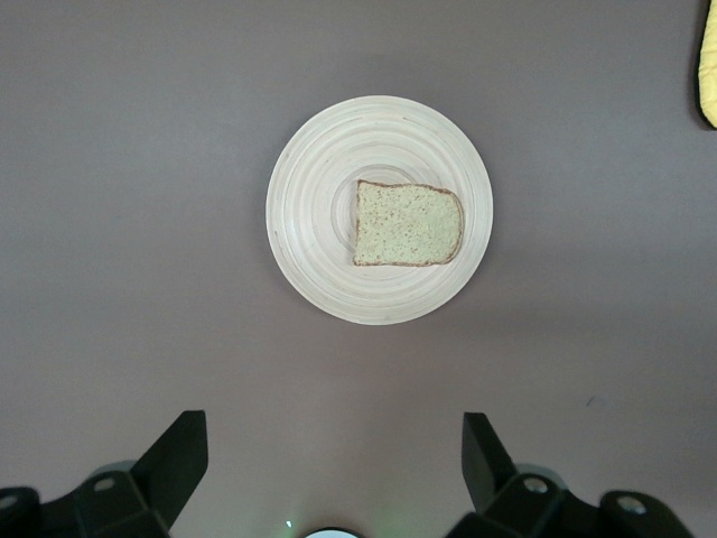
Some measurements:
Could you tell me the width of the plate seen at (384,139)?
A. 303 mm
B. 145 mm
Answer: A
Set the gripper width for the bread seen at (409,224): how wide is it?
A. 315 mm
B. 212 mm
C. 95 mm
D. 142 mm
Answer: D
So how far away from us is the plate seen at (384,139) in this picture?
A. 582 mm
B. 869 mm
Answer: A
